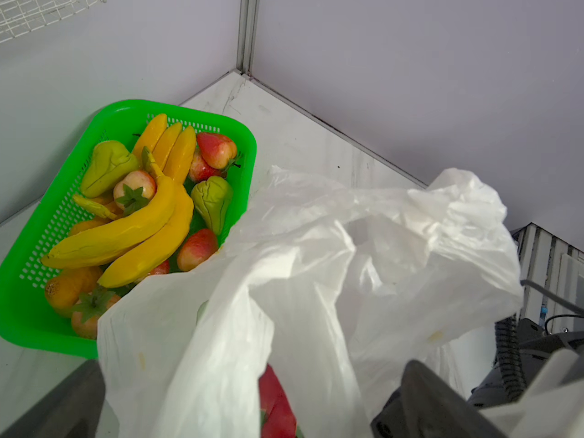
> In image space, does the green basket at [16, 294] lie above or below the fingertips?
above
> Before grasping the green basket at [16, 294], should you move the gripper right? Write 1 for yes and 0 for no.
0
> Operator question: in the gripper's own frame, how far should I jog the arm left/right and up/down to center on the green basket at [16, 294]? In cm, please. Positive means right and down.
(-27.1, 15.7)
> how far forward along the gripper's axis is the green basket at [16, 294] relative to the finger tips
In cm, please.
21.3
